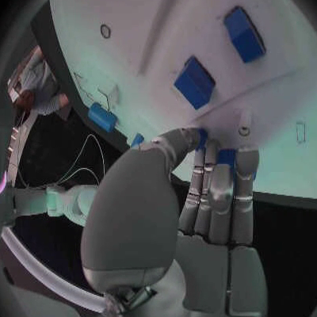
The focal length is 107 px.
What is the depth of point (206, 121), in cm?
10.4
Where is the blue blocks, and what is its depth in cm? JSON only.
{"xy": [195, 83], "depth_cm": 5.2}
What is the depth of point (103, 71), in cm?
9.5
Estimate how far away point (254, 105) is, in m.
0.061
